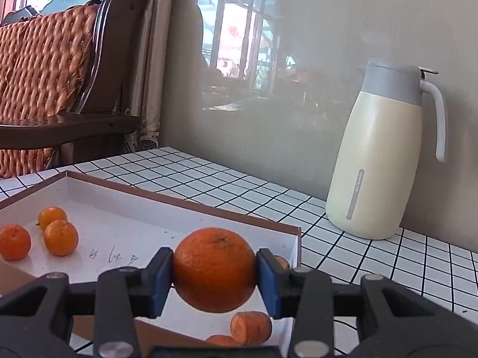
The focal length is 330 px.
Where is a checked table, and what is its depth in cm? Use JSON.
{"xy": [423, 275], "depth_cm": 39.1}
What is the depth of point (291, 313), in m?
0.094
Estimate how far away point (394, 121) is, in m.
0.435
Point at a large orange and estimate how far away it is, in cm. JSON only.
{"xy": [215, 269], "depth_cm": 12.4}
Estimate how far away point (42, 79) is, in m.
0.815
